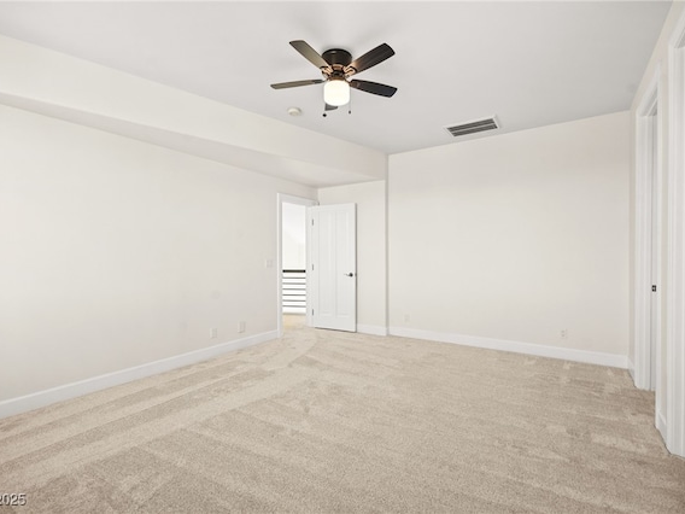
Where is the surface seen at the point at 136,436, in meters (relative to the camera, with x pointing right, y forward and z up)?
(-1.47, 2.58, -1.28)

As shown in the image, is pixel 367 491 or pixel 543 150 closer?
pixel 367 491

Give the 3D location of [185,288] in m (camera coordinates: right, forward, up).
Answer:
(-1.86, 4.27, -0.38)

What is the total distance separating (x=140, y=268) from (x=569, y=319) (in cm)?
497

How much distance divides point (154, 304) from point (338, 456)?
273 centimetres

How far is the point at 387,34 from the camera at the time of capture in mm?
2581

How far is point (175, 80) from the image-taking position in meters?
3.27

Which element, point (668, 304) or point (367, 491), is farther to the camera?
point (668, 304)

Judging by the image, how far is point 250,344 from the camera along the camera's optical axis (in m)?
5.06

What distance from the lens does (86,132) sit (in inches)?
133

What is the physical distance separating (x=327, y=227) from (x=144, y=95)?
3.50 metres

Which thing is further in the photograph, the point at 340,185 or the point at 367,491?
the point at 340,185

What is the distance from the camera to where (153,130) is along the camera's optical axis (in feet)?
11.2

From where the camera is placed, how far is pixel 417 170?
556cm

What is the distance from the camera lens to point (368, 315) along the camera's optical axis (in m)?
5.92

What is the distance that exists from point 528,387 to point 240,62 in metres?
3.92

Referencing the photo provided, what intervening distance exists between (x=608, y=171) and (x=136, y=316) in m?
5.47

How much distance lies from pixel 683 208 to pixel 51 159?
476 cm

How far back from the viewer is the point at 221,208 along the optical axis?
4.69m

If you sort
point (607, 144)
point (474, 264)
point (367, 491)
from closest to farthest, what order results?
point (367, 491), point (607, 144), point (474, 264)

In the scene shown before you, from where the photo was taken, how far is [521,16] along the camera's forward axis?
2.39m

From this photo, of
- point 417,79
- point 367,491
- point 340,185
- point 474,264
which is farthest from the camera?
point 340,185

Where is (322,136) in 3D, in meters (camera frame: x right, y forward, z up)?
(-0.26, 4.79, 1.59)
